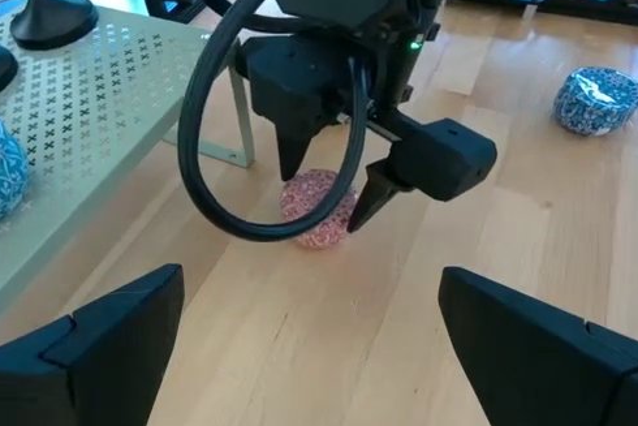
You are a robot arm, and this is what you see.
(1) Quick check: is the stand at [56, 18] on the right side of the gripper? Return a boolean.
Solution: False
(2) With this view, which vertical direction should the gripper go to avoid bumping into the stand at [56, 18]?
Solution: Down.
